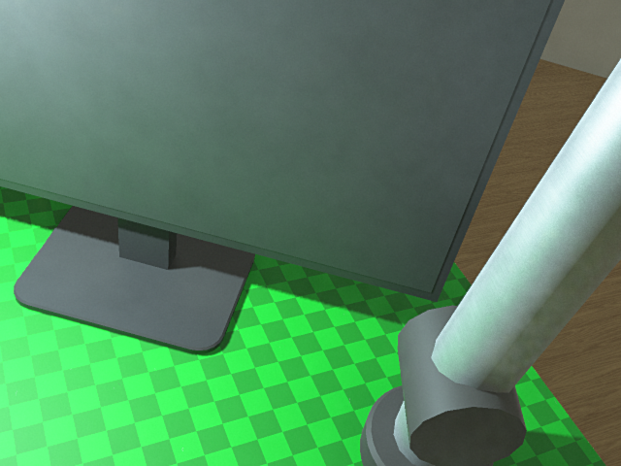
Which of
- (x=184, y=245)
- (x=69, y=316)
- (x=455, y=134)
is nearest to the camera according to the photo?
(x=455, y=134)

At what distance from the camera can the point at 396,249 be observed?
0.656m

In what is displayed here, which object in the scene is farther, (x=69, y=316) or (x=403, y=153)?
(x=69, y=316)

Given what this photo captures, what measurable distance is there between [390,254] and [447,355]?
155 millimetres

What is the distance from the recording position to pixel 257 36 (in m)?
0.543

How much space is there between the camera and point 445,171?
1.928 ft

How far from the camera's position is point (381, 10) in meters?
0.509

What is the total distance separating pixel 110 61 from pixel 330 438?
1.269 feet

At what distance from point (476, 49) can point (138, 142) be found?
1.011ft

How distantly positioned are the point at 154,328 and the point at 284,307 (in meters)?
0.141

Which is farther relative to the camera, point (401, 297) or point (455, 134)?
point (401, 297)

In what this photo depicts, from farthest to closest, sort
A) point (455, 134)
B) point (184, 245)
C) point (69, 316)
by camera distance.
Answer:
1. point (184, 245)
2. point (69, 316)
3. point (455, 134)

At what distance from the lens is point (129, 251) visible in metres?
0.749

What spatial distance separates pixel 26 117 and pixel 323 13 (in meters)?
0.304

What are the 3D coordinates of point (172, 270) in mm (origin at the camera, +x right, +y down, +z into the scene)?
(-149, 40, 756)

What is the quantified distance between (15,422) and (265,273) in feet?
0.976

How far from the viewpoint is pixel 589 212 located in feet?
1.339

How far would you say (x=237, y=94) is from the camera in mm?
581

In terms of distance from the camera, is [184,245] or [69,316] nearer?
[69,316]

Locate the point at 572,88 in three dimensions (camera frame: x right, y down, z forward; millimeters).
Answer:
(957, -525, 2557)

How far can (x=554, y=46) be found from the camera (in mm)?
2646

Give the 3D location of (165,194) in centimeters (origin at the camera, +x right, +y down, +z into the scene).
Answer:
(-13.9, -3.7, 67.1)

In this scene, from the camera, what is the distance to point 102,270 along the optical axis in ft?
2.430
